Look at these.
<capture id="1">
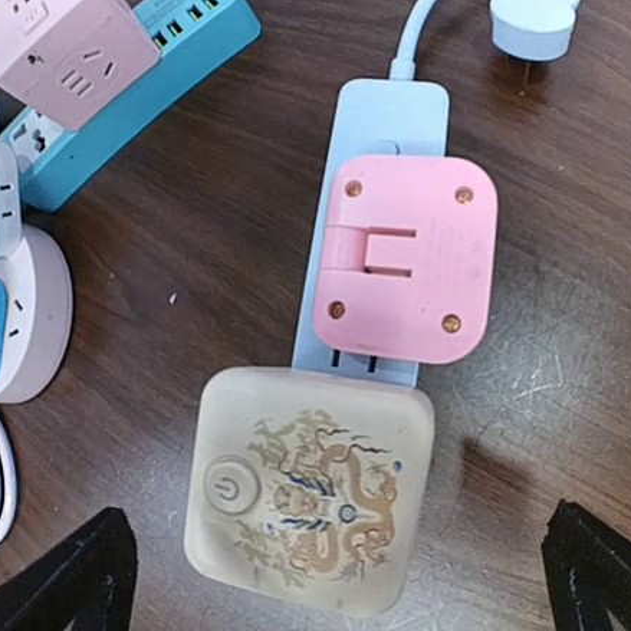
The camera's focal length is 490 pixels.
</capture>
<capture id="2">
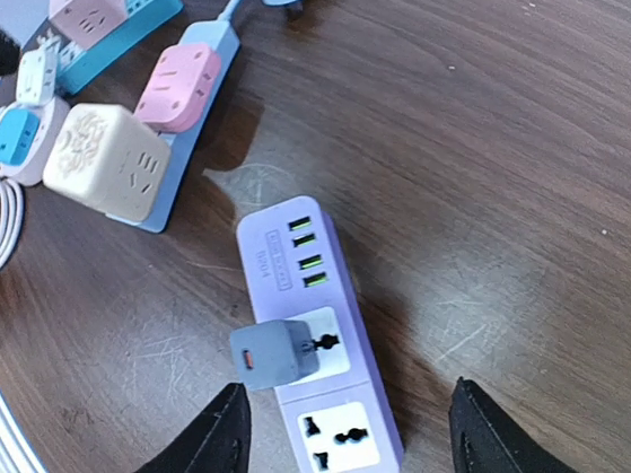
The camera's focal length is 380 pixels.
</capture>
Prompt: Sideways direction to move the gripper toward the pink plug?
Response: Left

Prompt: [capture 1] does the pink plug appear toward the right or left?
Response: Right

